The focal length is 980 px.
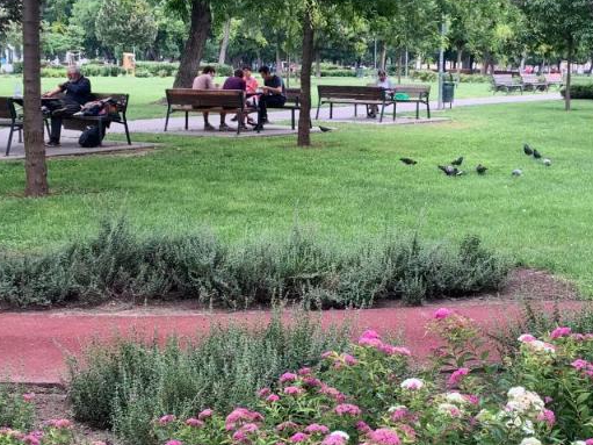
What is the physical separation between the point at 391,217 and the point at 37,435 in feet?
23.3

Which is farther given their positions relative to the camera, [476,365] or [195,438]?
[476,365]

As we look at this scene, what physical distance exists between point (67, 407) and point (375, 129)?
1918cm

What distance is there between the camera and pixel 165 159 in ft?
50.4

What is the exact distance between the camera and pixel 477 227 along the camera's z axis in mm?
9700

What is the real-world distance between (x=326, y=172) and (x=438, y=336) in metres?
9.09

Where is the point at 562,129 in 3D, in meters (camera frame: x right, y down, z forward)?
(6.69, -2.34, 24.30)

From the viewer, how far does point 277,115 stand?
28521 mm

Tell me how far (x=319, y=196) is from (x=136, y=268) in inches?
187

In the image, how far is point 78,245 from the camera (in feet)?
23.8

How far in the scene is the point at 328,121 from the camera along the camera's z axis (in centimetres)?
2583

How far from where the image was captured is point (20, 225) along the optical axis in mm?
9473

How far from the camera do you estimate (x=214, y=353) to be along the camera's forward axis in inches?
192

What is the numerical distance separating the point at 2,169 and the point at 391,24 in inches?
362

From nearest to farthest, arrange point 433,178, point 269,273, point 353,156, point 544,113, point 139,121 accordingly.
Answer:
1. point 269,273
2. point 433,178
3. point 353,156
4. point 139,121
5. point 544,113

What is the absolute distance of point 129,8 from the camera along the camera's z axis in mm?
18873

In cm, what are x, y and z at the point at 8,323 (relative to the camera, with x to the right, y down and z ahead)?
(-177, 62, 613)

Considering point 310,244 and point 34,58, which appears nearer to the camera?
point 310,244

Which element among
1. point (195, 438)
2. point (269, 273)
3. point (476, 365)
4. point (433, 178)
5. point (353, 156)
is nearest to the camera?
point (195, 438)

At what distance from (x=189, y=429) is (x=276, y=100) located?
66.2 feet

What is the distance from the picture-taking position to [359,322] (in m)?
6.10

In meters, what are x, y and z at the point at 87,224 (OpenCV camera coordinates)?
(-2.00, 0.02, 9.47)

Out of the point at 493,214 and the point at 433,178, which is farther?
the point at 433,178
